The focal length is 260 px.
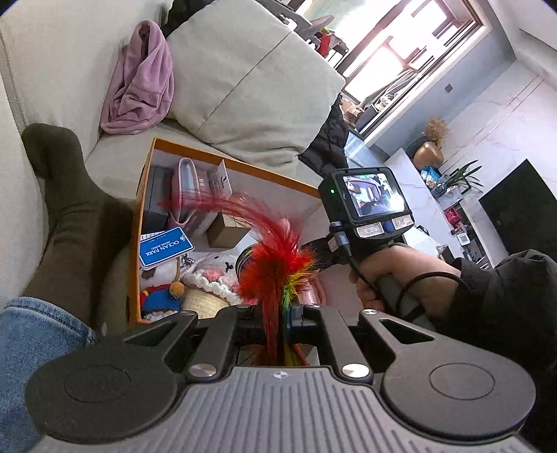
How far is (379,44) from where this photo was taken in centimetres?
279.5

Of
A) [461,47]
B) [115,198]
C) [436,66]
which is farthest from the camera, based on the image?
[436,66]

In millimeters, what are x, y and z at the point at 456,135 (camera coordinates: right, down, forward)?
(2013, -1121, 2308)

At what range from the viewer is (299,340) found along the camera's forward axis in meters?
0.101

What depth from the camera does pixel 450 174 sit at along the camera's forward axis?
226.9 cm

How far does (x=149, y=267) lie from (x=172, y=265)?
26mm

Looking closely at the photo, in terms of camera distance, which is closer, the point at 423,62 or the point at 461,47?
the point at 461,47

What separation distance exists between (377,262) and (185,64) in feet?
1.583

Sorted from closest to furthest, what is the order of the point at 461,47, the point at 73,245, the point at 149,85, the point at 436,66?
1. the point at 73,245
2. the point at 149,85
3. the point at 461,47
4. the point at 436,66

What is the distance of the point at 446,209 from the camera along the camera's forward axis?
222.3 centimetres

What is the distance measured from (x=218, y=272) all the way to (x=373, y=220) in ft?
0.544

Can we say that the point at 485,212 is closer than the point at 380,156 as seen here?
Yes

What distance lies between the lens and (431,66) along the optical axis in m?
2.188

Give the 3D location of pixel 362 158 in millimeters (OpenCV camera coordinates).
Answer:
(850, -768, 2510)

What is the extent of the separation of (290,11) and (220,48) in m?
0.679

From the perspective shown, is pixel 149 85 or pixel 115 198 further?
pixel 149 85

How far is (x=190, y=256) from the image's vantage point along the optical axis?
34.1 centimetres

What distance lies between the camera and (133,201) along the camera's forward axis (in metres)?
0.332

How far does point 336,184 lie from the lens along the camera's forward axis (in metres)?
0.234

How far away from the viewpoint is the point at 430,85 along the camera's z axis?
85.24 inches

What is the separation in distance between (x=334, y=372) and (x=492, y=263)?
2.405 m

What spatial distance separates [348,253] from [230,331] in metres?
0.184

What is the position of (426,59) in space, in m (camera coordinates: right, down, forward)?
(1.947, -2.313, 2.458)
